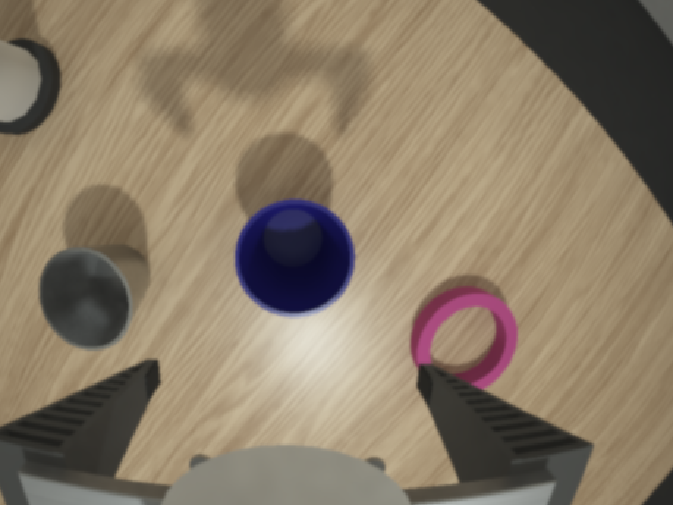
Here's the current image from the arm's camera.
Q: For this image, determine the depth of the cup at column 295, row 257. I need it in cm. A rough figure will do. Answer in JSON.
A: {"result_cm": 36}
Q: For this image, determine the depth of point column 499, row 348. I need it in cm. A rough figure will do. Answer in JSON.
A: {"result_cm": 39}
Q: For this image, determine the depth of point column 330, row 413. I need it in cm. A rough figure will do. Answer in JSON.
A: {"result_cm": 40}
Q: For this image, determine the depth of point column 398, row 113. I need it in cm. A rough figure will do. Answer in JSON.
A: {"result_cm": 35}
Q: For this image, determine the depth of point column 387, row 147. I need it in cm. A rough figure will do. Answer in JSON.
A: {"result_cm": 36}
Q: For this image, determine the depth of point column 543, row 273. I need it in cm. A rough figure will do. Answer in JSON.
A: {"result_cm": 40}
